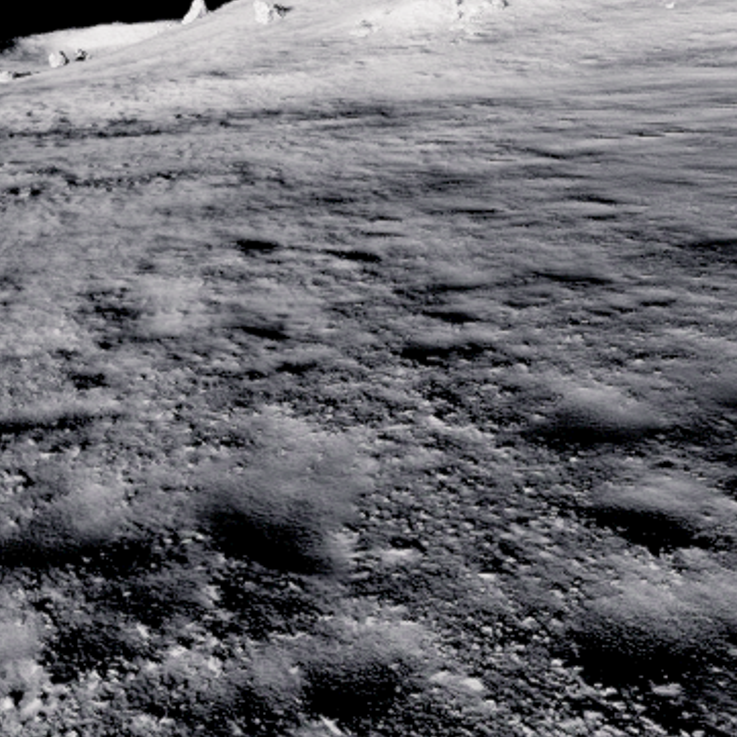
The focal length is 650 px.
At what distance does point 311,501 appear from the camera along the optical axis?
15.4ft

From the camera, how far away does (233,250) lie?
451 inches

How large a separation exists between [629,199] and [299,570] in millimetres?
10288

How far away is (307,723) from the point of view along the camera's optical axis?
3.01 meters

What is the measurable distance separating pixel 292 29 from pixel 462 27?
2157cm

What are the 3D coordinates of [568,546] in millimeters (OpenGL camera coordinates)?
(1184, -1039, -3842)

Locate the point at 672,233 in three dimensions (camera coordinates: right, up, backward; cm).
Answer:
(463, 206, -969)

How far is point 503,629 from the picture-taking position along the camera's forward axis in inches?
131

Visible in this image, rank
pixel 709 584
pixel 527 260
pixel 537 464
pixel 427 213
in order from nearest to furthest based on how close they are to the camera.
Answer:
pixel 709 584
pixel 537 464
pixel 527 260
pixel 427 213

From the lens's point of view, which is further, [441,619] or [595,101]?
[595,101]

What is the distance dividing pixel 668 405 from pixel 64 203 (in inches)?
632

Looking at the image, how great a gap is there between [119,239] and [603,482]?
11.2m

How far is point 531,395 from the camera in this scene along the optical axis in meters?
5.70

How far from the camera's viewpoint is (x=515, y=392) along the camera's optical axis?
5.77 m

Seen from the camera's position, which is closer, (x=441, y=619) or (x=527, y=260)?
(x=441, y=619)

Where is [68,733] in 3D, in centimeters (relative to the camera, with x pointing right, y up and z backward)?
(-140, -170, -317)

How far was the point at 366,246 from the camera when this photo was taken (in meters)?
10.8

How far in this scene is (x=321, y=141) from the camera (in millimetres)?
21947

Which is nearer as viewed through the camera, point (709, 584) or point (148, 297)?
point (709, 584)

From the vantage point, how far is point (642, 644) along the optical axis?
10.2 ft

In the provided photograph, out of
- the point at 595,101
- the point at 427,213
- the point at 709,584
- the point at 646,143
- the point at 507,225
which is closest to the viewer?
the point at 709,584

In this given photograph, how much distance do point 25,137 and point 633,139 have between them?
28.9 meters

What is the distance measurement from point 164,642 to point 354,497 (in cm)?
154
